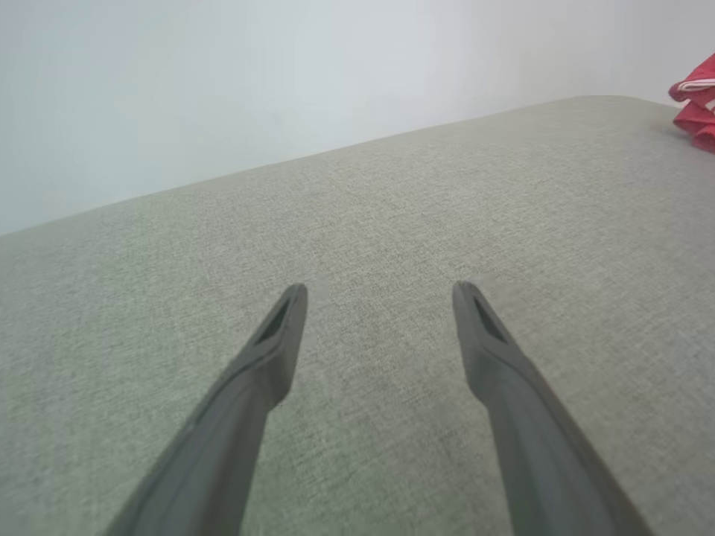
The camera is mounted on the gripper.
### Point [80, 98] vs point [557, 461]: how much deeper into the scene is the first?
~13.6 inches.

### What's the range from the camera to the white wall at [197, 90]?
~17.7 inches.

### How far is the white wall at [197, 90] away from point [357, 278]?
~15.6 inches.

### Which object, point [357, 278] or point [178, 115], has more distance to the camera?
Point [178, 115].

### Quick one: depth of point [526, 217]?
~8.4 inches.

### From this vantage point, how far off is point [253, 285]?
~7.1 inches.

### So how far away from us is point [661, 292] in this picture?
~6.2 inches.

